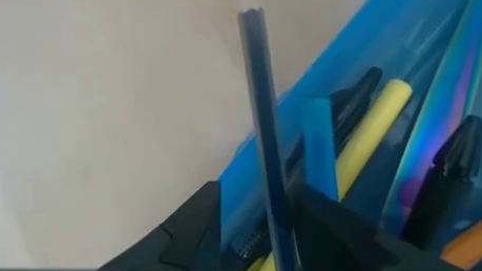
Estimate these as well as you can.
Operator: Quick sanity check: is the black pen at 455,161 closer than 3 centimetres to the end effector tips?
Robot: no
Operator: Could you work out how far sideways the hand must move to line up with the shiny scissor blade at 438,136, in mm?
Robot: 55 millimetres to the right
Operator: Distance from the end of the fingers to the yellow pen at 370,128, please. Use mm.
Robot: 41 millimetres
